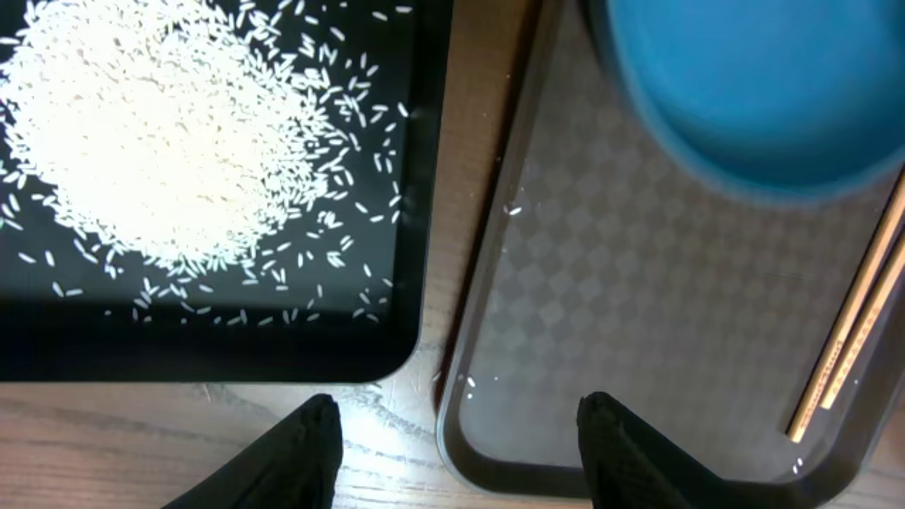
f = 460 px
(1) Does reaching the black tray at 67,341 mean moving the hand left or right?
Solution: left
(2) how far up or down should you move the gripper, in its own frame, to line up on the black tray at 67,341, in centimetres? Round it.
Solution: down: 5 centimetres
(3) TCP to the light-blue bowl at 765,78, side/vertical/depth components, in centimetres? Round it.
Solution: right: 16 centimetres, then up: 5 centimetres, then forward: 19 centimetres
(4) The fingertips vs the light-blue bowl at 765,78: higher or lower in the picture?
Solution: lower
